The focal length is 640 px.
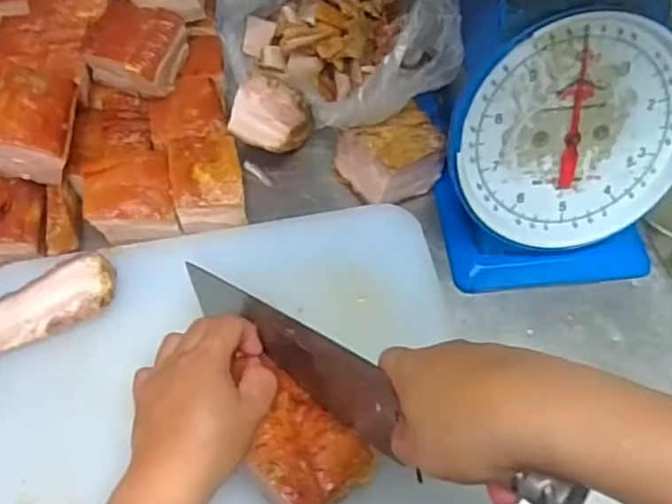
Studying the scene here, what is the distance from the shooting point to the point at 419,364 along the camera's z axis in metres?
0.34

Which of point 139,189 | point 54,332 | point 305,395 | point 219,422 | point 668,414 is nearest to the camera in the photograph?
point 668,414

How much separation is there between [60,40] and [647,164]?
1.748 ft

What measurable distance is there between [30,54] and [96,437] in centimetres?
34.7

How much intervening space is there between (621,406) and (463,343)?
98 mm

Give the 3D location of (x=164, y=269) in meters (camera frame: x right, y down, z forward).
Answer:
(-0.148, 0.015, 0.550)

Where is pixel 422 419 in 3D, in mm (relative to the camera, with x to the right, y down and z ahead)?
(42, 80, 309)

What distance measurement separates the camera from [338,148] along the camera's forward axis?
63.2 centimetres

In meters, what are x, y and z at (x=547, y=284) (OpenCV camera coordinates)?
(0.191, 0.030, 0.587)

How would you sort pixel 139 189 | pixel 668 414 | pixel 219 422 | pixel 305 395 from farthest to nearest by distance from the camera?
pixel 139 189 → pixel 305 395 → pixel 219 422 → pixel 668 414

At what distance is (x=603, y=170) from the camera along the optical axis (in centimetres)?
54.7

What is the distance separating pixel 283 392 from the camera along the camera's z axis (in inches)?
17.97

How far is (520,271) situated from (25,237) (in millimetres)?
440

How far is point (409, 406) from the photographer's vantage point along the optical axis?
319 mm

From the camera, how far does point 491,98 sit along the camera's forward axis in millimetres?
507

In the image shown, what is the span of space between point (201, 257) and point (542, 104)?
0.31 metres

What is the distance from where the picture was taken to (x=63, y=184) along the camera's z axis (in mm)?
585

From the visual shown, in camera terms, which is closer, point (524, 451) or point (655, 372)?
point (524, 451)

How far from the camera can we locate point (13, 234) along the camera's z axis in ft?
1.78

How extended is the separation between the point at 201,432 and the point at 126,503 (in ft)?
0.19

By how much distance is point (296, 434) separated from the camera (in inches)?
17.11

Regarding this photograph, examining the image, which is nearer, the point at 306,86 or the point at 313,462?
the point at 313,462

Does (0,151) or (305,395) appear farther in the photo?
(0,151)
